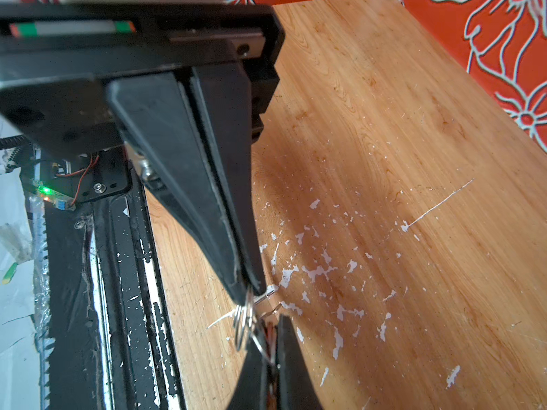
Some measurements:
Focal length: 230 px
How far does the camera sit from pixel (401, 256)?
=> Approx. 33.3 cm.
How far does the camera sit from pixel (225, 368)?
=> Approx. 26.0 cm.
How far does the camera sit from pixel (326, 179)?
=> Approx. 37.1 cm.
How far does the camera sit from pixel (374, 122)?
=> Approx. 43.2 cm.
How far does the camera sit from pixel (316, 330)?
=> Approx. 28.4 cm.
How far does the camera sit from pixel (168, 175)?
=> Approx. 7.4 cm.
